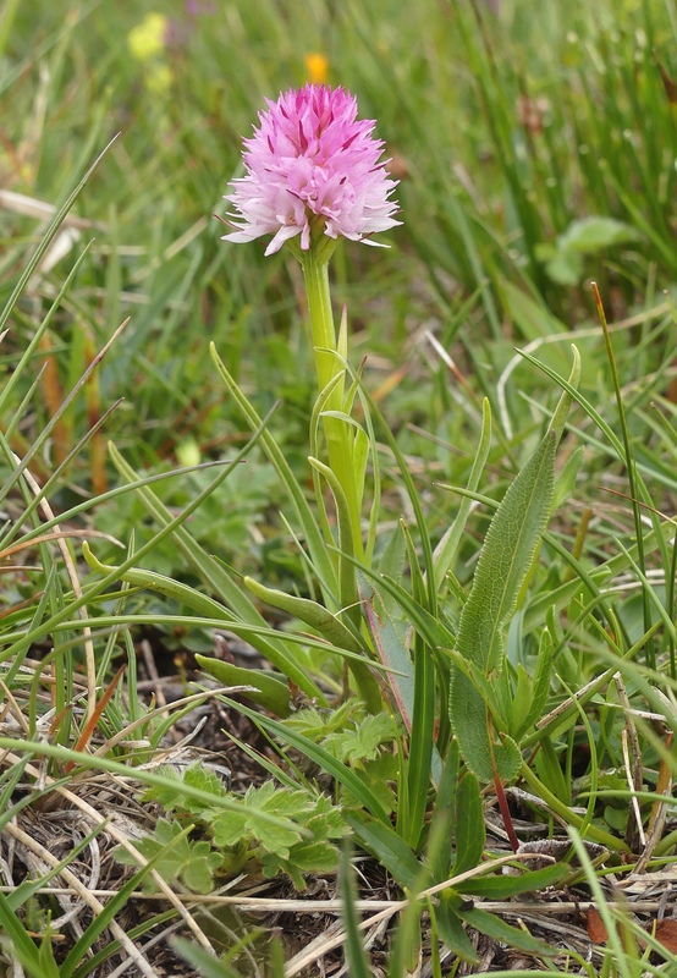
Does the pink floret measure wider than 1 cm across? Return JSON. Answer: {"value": true}
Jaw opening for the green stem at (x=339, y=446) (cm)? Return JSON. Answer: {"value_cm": 0.4}
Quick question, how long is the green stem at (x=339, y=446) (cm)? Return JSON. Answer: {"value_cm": 6.5}
